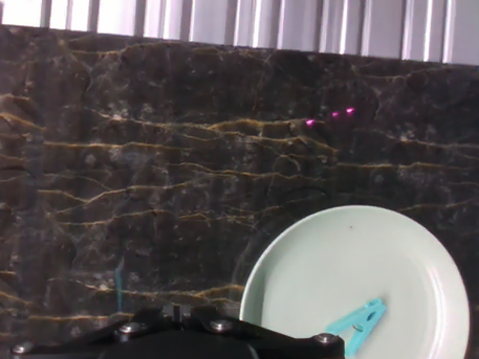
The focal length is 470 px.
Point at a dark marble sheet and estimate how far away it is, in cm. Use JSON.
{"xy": [83, 156], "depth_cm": 39.9}
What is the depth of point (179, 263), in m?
0.405
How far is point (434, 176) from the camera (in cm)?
42.8
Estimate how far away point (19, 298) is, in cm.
39.1
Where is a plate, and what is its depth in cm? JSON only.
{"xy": [355, 255], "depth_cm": 41.5}
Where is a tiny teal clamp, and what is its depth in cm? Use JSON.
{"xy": [363, 319], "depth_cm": 40.6}
